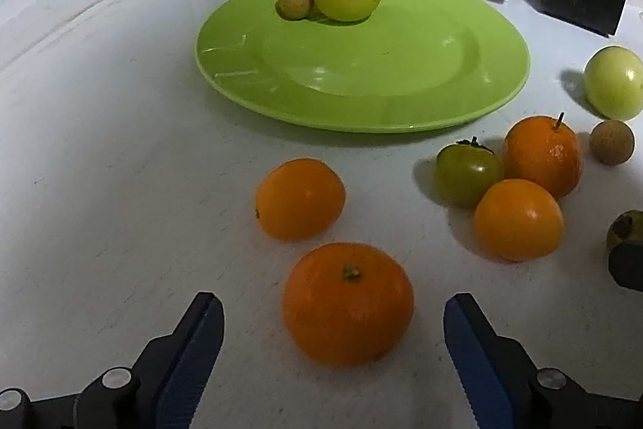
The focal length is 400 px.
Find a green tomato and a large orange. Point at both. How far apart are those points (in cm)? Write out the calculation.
Green tomato: at (468, 173), depth ≈ 15.9 cm
Large orange: at (348, 305), depth ≈ 11.2 cm
Gap in the image plane ≈ 6.5 cm
Depth gap = 15.9 − 11.2 = 4.7 cm
Distance = √(gap in the image plane² + depth gap²) = √(6.5² + 4.7²) = 8.0 cm
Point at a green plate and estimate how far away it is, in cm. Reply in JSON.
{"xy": [365, 91], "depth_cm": 22.1}
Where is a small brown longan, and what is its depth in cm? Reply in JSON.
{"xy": [296, 2], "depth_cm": 26.6}
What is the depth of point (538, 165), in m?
0.16
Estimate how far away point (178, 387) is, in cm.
7.5
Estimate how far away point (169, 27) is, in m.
0.30
